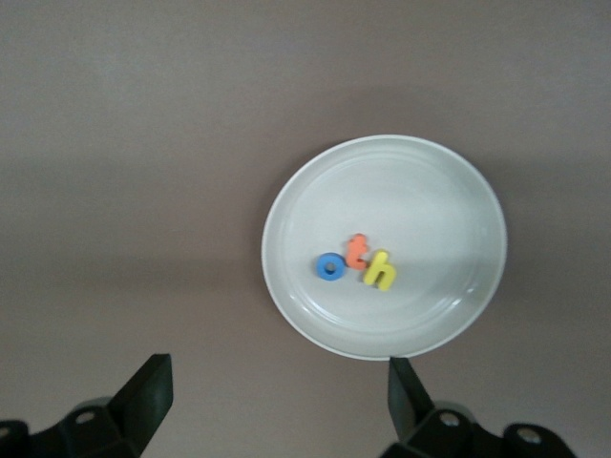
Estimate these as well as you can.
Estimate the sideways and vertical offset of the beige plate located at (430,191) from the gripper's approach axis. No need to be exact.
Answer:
0.11 m to the right / 0.08 m up
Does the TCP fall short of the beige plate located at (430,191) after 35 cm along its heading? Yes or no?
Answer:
no
